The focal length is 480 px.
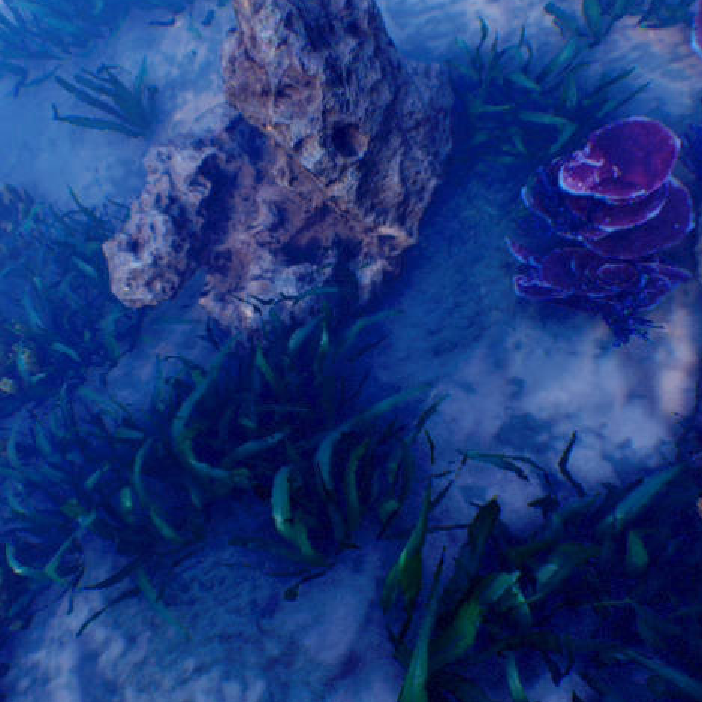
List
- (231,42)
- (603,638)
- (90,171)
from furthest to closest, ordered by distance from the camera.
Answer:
(90,171) > (231,42) > (603,638)

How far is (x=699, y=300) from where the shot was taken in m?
4.20

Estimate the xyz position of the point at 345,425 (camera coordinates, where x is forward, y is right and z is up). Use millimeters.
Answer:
(3671, -56, -571)

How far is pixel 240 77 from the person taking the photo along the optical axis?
148 inches

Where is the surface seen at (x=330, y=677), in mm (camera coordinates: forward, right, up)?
(2979, -139, -2032)

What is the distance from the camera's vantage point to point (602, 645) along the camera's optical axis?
10.1ft

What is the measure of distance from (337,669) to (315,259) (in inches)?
147

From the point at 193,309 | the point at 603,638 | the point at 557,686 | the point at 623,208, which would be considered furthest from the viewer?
the point at 193,309

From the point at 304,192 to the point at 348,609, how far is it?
347cm

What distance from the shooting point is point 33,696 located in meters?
3.67

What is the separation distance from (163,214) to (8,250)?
124 inches

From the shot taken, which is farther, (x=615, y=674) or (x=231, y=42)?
(x=231, y=42)

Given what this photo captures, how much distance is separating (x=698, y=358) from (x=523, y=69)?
3.13 metres

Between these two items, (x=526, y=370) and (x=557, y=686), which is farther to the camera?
(x=526, y=370)

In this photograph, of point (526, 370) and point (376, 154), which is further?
point (526, 370)

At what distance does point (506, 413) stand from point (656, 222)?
2.07 meters

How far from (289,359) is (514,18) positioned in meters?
4.57

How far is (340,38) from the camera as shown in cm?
369

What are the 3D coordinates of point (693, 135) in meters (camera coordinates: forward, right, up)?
(4.27, 2.90, 1.84)

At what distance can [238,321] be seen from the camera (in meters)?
5.04

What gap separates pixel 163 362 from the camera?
5.53 m

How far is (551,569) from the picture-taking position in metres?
3.23

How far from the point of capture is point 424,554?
11.8 feet
